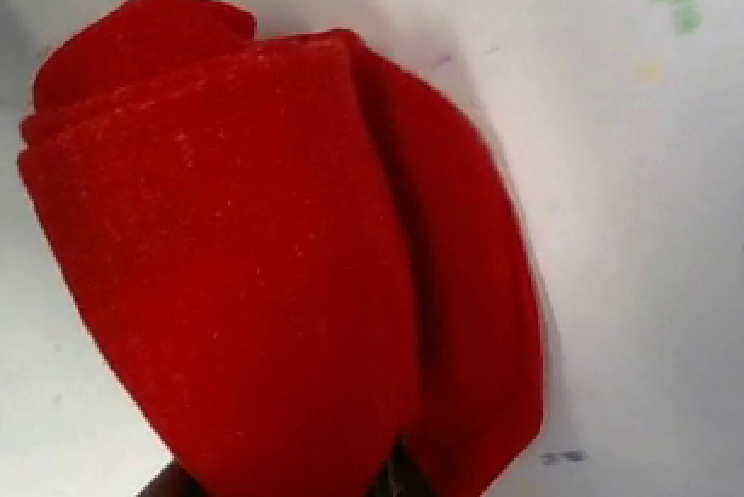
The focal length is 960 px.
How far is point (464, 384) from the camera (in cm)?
13.3
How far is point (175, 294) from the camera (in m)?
0.108
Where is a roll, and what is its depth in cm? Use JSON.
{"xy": [267, 282], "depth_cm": 10.8}
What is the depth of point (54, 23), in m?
0.146
